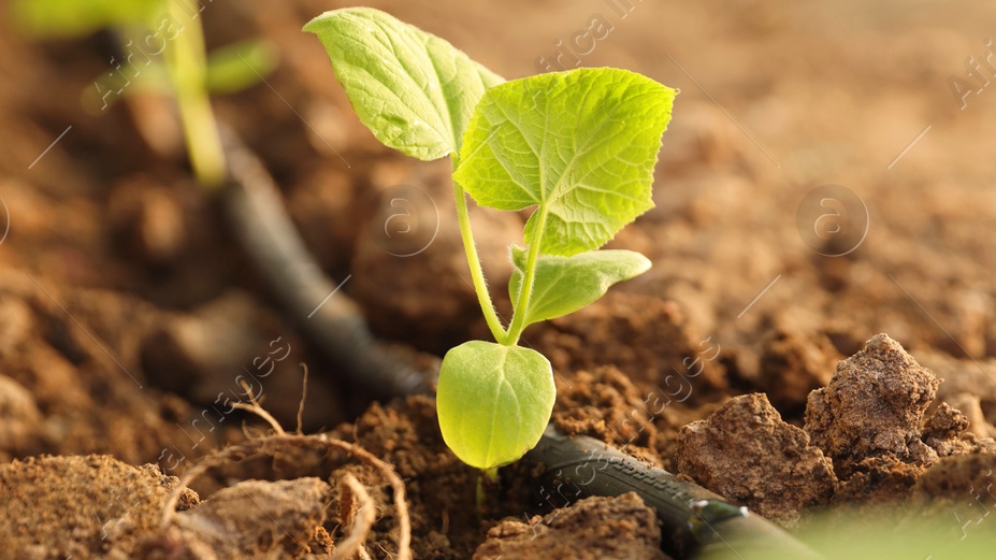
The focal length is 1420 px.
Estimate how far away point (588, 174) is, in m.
0.298
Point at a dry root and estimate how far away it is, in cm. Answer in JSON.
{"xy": [350, 518], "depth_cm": 30.9}
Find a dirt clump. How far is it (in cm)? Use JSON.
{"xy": [13, 518], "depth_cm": 28.6}
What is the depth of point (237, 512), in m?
0.284
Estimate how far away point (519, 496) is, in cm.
32.7
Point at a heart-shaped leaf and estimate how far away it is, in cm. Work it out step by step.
Pixel: (568, 152)
Endpoints: (457, 175), (665, 131)
Span in pixels = √((665 − 457)² + (175 − 131)²) = 213 px
Real span ≈ 4.4 cm
Distance from the camera = focal length × real span ÷ span in pixels = 1420 × 4.4 ÷ 213 = 29.3 cm
